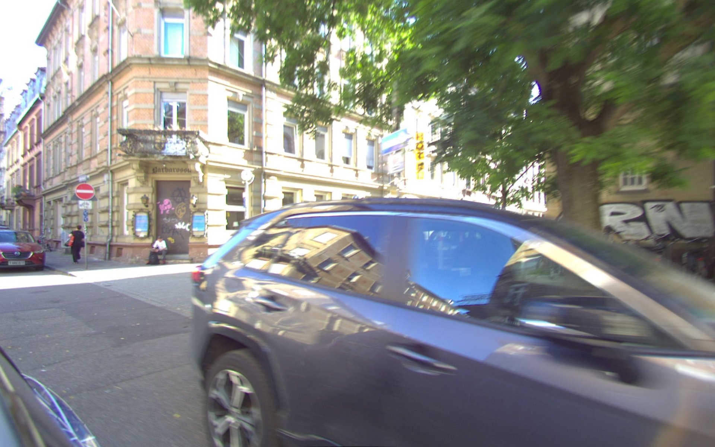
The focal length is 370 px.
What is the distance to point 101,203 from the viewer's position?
18.4m

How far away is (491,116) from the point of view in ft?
11.9

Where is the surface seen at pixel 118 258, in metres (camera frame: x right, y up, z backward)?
(-10.26, -1.55, -16.31)

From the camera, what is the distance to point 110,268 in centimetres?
1323

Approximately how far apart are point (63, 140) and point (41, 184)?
22.5 feet

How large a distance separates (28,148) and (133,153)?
84.1 ft

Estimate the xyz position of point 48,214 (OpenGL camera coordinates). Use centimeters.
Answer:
(-2271, 58, -2785)

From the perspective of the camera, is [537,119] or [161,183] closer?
[537,119]

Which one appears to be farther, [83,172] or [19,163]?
[19,163]

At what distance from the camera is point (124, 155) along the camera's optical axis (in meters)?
14.6

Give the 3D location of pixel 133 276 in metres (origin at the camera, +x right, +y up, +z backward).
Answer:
(-6.54, -1.57, -11.15)

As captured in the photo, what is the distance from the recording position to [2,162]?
4435cm

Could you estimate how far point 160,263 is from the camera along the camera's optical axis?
48.0 feet

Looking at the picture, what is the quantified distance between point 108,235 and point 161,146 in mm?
5822

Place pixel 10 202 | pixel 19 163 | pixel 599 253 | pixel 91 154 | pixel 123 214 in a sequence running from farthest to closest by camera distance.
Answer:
pixel 10 202 → pixel 19 163 → pixel 91 154 → pixel 123 214 → pixel 599 253

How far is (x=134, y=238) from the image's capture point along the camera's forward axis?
1549 cm

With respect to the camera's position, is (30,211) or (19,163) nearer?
(30,211)

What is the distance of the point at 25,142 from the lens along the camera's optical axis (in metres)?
33.4

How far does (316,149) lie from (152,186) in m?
9.86

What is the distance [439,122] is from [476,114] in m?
0.65

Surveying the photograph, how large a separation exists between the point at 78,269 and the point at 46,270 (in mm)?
1993

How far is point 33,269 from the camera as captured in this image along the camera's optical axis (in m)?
14.1

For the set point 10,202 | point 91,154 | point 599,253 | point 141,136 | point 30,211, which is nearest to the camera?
point 599,253
